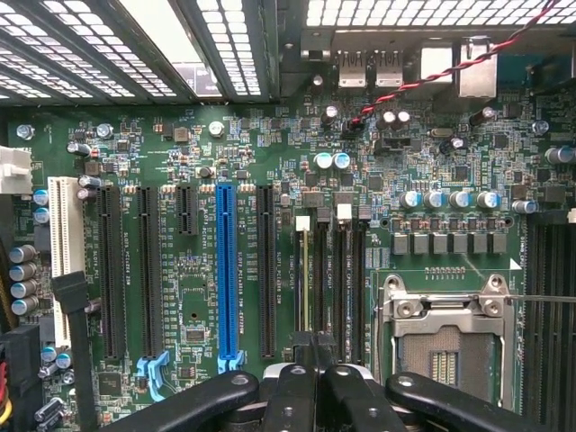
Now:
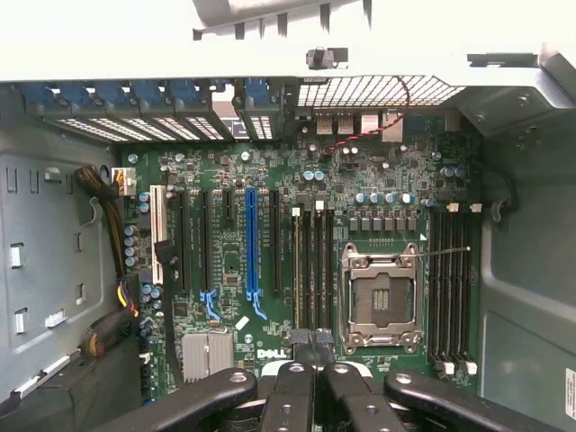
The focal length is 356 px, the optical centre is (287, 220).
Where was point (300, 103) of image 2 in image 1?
[311, 21]
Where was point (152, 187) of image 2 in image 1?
[52, 180]
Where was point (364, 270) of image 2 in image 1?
[418, 321]
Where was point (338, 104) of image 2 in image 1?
[383, 24]
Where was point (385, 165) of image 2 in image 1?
[457, 142]
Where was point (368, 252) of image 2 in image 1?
[424, 290]
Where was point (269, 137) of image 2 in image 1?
[255, 91]
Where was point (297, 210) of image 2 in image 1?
[305, 219]
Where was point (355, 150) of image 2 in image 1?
[404, 116]
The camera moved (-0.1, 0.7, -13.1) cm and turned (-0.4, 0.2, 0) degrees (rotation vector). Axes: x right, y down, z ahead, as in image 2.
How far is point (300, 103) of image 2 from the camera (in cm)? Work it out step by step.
Match in image 1: (311, 21)
Lens distortion: small
Corrected for the turn = (311, 21) rotated by (0.4, -0.2, 0) degrees = (310, 18)
Shift in y = 18 - 103 = -85 px
Pixels from centre = 18 - 220 = -202 px
Depth = (focal length * move down - pixels from centre * move ahead) / shift = (356 * 0.7 - (-202) * (-13.1)) / (-85) = (249.2 - 2646.2) / (-85) = -2397 / (-85) = 28.2 cm
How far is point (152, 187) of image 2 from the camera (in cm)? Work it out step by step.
Match in image 1: (52, 180)
Lens distortion: small
Corrected for the turn = (52, 180) rotated by (0.4, -0.2, 0) degrees = (50, 177)
Shift in x = 50 - 152 = -102 px
Pixels from centre = 50 - 287 = -237 px
Depth = (focal length * move right - pixels from centre * move ahead) / shift = (356 * (-0.1) - (-237) * (-13.1)) / (-102) = (-35.6 - 3104.7) / (-102) = -3140.3 / (-102) = 30.8 cm
